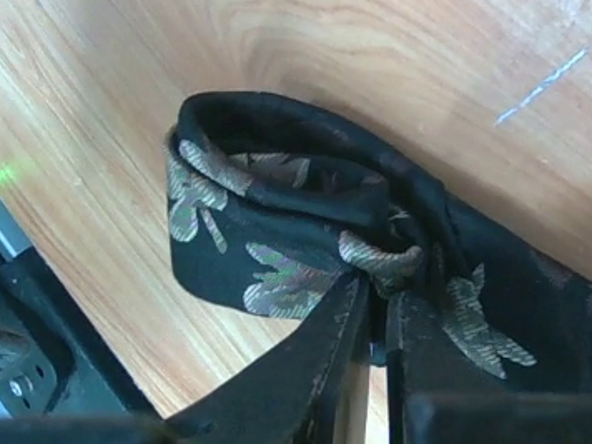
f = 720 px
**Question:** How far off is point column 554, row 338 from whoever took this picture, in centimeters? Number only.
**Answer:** 12.5

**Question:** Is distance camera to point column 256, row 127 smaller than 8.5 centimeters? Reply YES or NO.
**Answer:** NO

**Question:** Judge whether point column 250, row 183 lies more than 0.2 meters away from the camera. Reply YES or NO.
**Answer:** NO

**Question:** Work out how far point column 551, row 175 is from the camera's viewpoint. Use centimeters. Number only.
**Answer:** 12.6

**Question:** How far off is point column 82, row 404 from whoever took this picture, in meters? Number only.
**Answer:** 0.327

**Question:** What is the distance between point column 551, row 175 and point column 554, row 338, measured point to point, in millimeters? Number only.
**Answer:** 30

